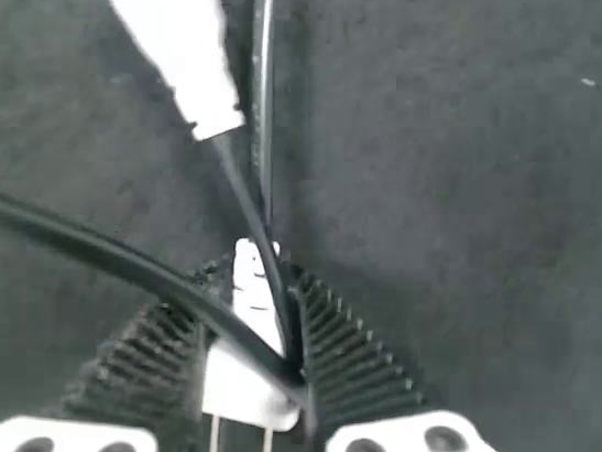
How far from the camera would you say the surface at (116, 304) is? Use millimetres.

Around 128mm

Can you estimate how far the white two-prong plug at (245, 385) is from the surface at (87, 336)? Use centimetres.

Around 4.3cm

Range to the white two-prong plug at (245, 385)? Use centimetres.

Around 12.5cm

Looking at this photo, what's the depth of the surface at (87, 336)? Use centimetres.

Around 12.9cm

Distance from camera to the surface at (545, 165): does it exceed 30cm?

No

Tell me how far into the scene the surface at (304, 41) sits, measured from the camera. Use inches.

Around 4.6in

